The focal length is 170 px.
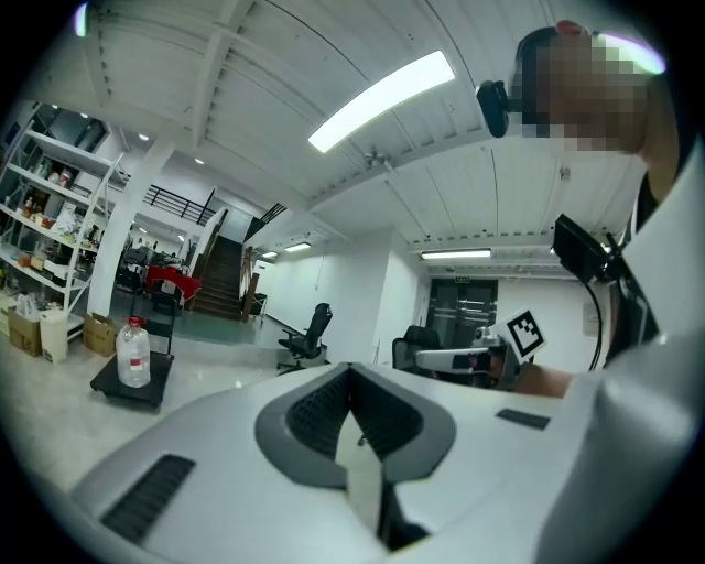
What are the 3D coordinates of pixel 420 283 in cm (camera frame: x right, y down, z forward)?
(184.6, 2.3, 416.3)

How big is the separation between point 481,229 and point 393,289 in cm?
185.9

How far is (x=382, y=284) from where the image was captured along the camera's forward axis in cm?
277.2

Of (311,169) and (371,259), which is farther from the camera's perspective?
(371,259)

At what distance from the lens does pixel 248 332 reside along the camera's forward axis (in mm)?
2947

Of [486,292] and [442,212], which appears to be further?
[486,292]

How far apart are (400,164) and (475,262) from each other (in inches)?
126.95

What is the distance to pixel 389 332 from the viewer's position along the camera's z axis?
2.942m

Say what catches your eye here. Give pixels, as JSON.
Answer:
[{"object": "jug", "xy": [133, 354]}, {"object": "cart", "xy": [136, 387]}]

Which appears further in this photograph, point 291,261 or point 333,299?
point 291,261

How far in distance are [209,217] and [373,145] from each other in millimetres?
8223

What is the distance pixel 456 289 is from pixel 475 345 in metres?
4.878

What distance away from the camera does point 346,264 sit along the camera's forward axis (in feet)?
11.476

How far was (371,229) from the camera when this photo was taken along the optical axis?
3.245 m

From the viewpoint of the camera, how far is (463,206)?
194.9cm

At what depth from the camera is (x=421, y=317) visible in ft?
14.260

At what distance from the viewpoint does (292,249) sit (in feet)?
14.190

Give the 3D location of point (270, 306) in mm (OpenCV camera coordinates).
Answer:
(-2792, 848, 5504)
